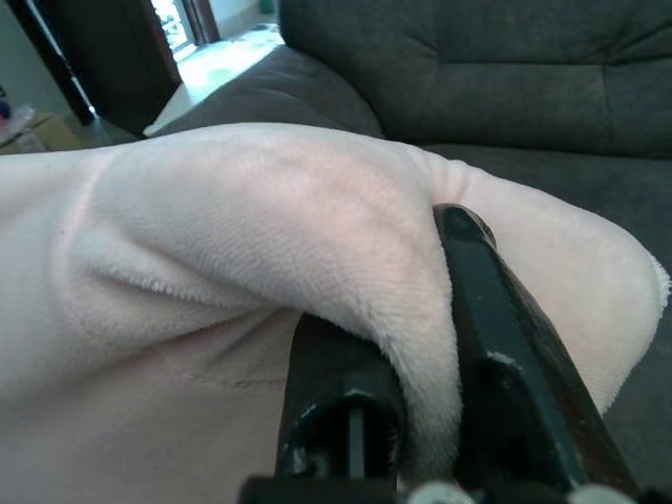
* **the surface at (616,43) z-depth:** 574mm.
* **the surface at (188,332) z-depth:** 79mm.
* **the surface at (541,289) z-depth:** 87mm.
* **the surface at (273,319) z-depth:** 78mm.
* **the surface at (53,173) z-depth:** 101mm.
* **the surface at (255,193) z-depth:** 61mm.
